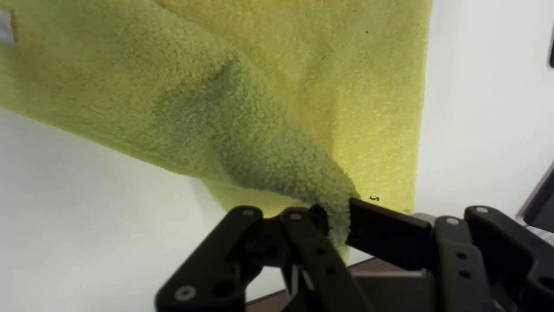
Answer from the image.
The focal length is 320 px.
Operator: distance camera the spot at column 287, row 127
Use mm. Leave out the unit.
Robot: 155
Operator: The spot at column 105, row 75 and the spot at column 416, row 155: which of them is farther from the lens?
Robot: spot at column 416, row 155
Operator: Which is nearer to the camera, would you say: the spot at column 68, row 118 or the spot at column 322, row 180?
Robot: spot at column 322, row 180
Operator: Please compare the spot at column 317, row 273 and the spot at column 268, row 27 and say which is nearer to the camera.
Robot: spot at column 317, row 273
